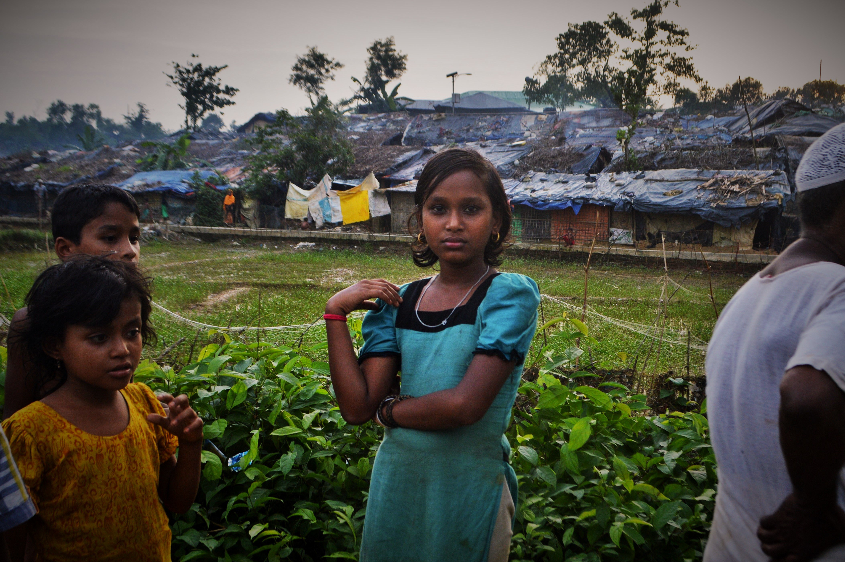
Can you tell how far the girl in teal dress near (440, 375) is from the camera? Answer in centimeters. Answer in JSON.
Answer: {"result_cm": 113.6}
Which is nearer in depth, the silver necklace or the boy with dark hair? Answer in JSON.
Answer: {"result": "silver necklace"}
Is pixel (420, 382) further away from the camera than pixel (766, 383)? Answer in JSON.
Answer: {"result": true}
